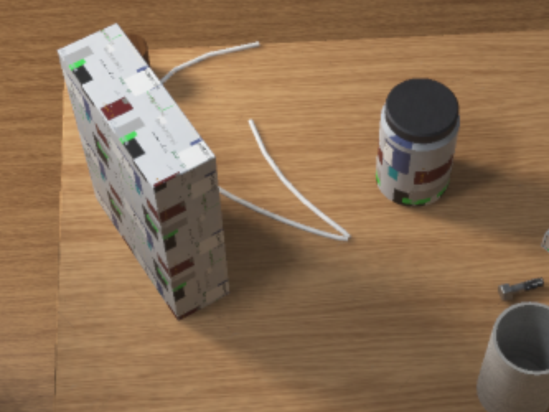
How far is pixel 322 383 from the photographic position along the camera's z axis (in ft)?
3.689

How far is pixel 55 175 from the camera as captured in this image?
2.085 metres

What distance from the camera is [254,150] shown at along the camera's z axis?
1.274 m

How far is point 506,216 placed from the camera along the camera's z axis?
1223 millimetres
